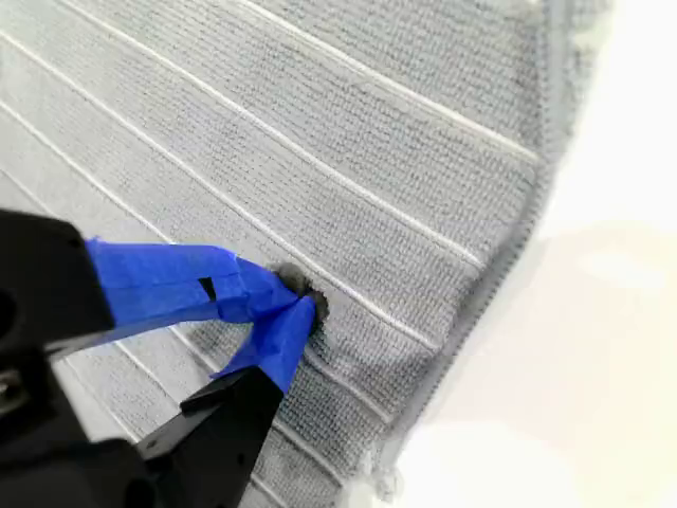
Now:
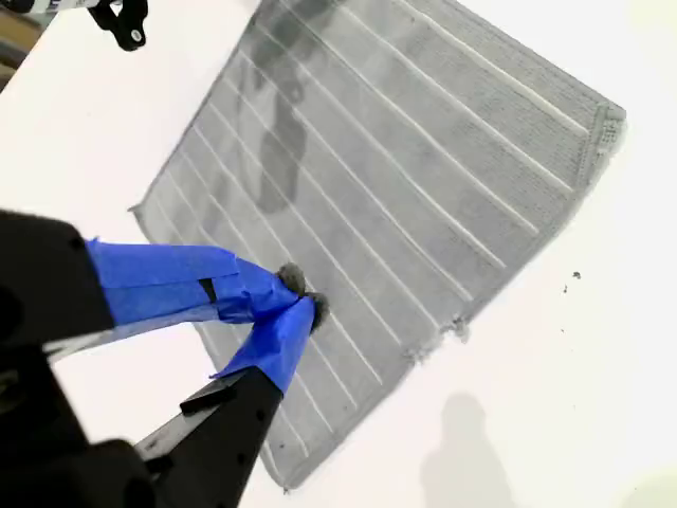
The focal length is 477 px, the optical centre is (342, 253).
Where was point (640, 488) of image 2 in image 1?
out of view
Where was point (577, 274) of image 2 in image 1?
out of view
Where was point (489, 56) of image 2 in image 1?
out of view
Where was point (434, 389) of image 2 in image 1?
out of view
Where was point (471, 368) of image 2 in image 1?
out of view
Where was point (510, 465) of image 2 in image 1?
out of view
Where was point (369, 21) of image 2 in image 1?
out of view
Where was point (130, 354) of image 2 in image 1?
out of view
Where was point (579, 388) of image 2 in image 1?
out of view
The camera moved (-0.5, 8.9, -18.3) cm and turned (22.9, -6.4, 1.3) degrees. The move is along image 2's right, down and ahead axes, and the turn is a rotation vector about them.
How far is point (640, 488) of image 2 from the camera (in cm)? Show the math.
Match in image 1: out of view, so can't triangulate
Depth ≈ 17.6 cm
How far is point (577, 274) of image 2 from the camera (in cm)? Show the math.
Match in image 1: out of view, so can't triangulate
Depth ≈ 19.9 cm
